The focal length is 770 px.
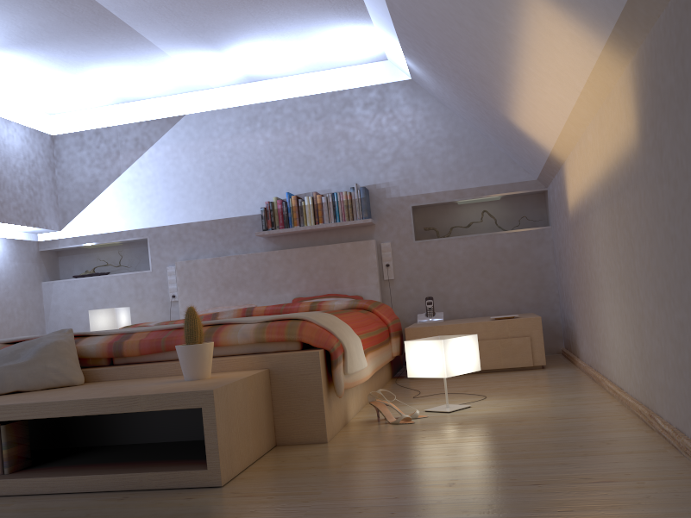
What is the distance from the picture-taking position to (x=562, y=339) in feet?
18.8

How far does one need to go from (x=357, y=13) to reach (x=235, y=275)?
225 cm

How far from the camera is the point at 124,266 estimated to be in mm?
6535

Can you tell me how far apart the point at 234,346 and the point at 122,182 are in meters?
3.68

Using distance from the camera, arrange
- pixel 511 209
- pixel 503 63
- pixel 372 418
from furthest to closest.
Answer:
pixel 511 209 > pixel 503 63 > pixel 372 418

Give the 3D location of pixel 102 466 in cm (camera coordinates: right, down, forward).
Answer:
(-83, 71, 256)

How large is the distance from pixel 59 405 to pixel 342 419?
1.25 metres

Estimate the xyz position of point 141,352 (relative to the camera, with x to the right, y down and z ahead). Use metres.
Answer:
(-0.86, 0.40, 3.18)

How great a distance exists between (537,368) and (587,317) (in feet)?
2.46

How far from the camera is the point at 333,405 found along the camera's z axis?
10.3 feet

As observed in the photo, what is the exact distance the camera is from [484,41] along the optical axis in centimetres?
364

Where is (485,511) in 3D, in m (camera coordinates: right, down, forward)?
(0.34, 0.61, 1.86)

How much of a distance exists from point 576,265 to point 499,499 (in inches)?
110

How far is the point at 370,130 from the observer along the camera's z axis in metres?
6.04

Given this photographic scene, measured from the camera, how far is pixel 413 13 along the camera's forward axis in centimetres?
415

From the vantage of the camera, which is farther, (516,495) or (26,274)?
(26,274)

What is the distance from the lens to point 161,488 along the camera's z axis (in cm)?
238

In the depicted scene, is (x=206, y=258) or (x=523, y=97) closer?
(x=523, y=97)

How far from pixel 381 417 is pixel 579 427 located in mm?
943

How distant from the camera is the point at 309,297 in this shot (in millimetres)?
5908

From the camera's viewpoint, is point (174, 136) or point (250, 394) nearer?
point (250, 394)

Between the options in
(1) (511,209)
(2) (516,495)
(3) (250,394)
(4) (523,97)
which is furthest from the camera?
(1) (511,209)

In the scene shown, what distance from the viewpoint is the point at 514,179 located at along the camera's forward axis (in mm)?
5839
